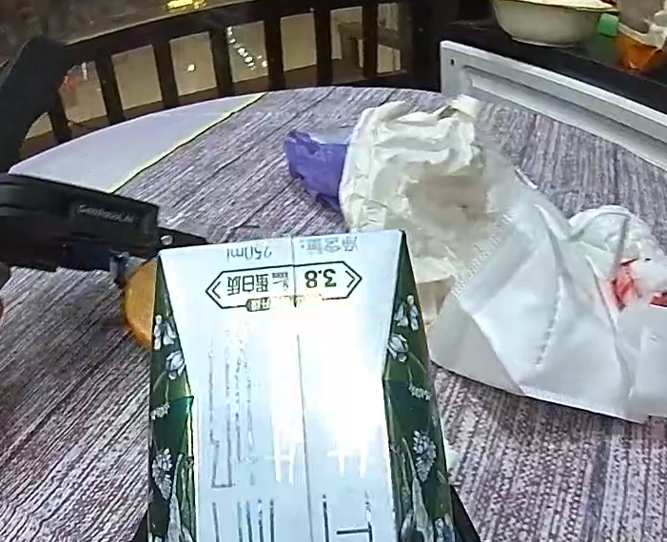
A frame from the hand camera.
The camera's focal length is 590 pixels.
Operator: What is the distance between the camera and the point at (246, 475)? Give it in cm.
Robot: 8.4 cm
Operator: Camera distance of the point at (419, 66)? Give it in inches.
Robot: 62.1 in
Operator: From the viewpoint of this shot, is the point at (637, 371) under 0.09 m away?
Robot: no
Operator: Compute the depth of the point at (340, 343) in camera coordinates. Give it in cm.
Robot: 9.5 cm
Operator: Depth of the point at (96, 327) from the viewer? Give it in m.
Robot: 0.327 m
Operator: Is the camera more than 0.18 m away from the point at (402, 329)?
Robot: no
